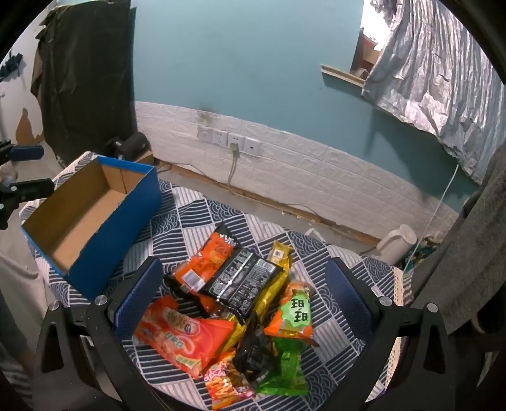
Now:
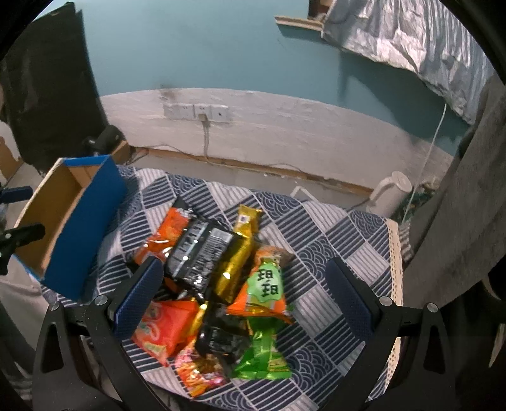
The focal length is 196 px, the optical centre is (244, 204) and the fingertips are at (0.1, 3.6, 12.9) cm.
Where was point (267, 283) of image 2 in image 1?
[299, 311]
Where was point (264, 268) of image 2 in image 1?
[297, 298]
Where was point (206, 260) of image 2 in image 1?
[251, 286]
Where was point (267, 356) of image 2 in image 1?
[292, 374]
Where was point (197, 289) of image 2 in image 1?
[240, 311]
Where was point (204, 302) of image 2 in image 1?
[245, 323]
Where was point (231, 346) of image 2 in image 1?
[261, 363]
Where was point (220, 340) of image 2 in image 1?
[255, 357]
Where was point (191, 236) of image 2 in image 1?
[237, 262]
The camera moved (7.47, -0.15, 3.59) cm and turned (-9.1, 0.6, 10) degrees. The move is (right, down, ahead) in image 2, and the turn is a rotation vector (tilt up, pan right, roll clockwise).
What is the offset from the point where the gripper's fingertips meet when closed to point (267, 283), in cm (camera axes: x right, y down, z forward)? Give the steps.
Match in image 1: (299, 311)
Lens distortion: too large to triangulate
Depth by eye ≈ 24.8 cm
Right of the camera ≈ 3.1 cm
Down from the camera ≈ 10.6 cm
Offset = (right, down, depth) - fingertips = (3.1, 10.6, 24.8) - (0.1, 3.6, 12.9) = (3.0, 7.0, 11.9) cm
Would the fingertips close on that exact spot? no
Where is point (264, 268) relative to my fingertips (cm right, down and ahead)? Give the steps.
Match in image 1: (297, 298)
Lens distortion: too large to triangulate
Depth by eye ≈ 26.6 cm
Right of the camera ≈ 2.8 cm
Down from the camera ≈ 9.0 cm
Offset = (right, down, depth) - fingertips = (2.8, 9.0, 26.6) - (0.1, 3.6, 12.9) = (2.7, 5.4, 13.7) cm
Would the fingertips close on that exact spot? no
